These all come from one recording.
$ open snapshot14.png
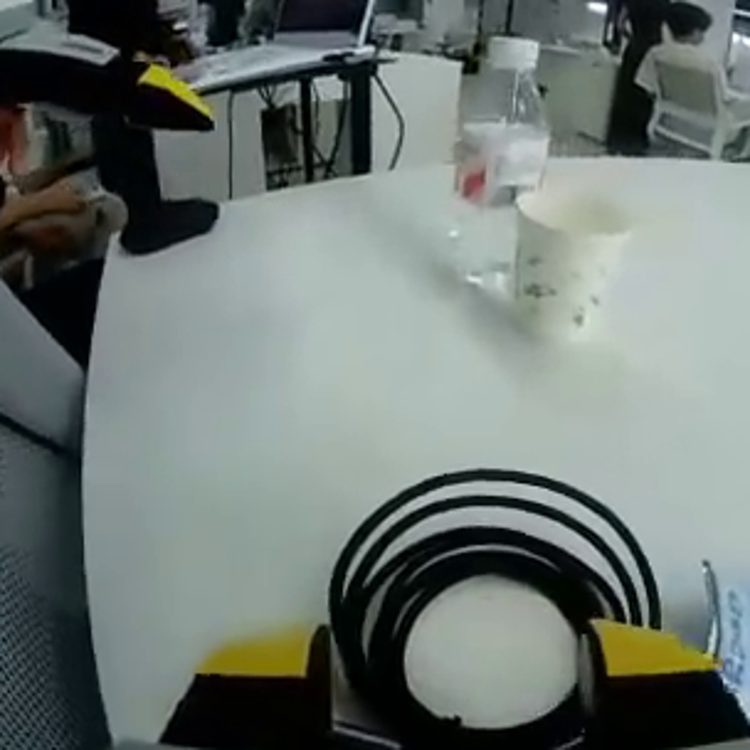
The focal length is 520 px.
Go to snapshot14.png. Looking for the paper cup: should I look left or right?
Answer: Right
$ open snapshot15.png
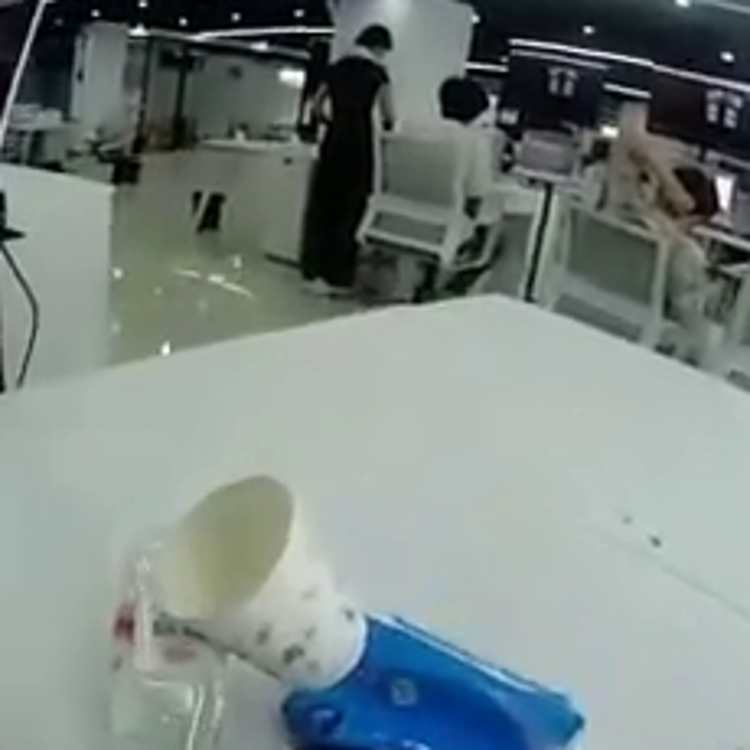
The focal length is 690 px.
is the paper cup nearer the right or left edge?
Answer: Left
